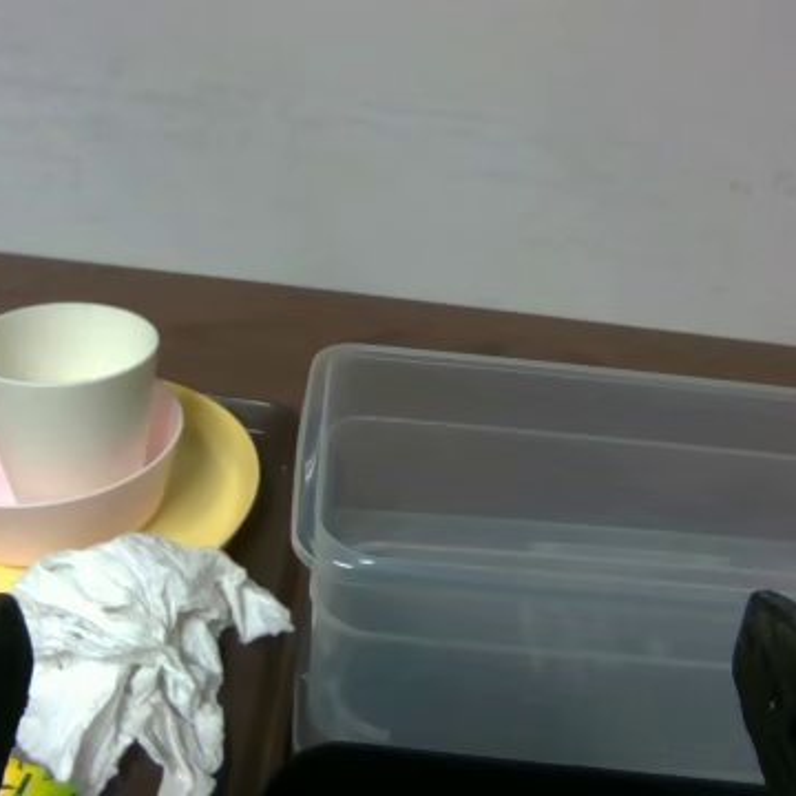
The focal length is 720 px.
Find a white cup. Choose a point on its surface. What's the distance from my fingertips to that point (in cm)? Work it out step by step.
Where the fingertips would meet: at (368, 658), depth ~ 9.5 cm
White cup: at (58, 357), depth ~ 32.2 cm
Forward = object depth - fingertip depth = 32.2 - 9.5 = 22.7 cm
Right of the fingertips ~ -14.0 cm
Down from the fingertips ~ -5.2 cm
Distance = sqrt(forward**2 + right**2 + down**2) = sqrt(22.7**2 + (-14.0)**2 + (-5.2)**2) = 27.2 cm
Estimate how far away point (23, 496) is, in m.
0.308
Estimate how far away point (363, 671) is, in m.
0.231
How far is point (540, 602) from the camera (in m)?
0.205
